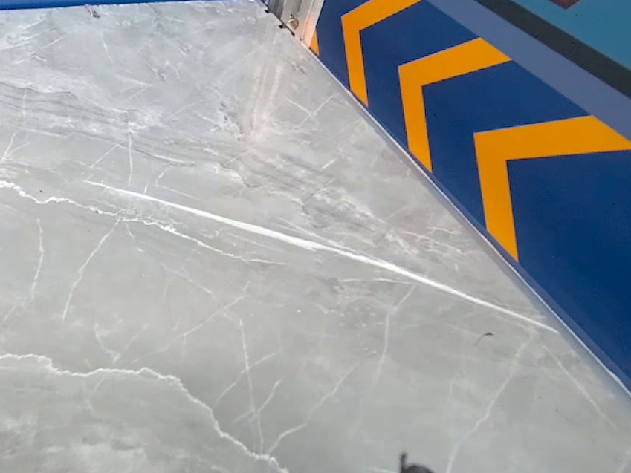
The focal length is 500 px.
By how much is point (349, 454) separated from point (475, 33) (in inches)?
11.01

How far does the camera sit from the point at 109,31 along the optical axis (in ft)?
1.145

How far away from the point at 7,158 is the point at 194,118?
0.118 m

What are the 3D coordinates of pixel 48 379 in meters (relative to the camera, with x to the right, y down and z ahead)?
(-0.099, 0.052, 0.173)

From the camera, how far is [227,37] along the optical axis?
1.269 feet

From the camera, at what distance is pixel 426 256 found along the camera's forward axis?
0.939 ft

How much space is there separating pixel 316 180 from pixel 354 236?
0.134 feet

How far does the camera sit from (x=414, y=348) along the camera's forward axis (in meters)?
0.244

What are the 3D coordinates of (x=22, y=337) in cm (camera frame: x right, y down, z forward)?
(-11.5, 3.9, 17.8)

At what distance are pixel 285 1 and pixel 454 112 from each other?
0.197 m

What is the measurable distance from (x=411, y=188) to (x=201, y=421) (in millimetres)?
186

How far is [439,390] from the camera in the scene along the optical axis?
23.5 centimetres

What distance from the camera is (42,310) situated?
7.43 inches

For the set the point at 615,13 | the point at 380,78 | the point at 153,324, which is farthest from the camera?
the point at 380,78

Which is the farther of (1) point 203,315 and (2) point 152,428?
(1) point 203,315

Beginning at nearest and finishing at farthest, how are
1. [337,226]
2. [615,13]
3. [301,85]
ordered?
[337,226], [615,13], [301,85]

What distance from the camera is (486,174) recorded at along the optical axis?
386mm

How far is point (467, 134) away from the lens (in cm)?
39.2

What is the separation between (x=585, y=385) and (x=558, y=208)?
0.120 metres

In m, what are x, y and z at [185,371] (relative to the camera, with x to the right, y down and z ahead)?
(-0.051, 0.051, 0.196)

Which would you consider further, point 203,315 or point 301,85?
point 301,85

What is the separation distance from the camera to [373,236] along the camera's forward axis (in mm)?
284

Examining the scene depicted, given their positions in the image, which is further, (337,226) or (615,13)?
(615,13)
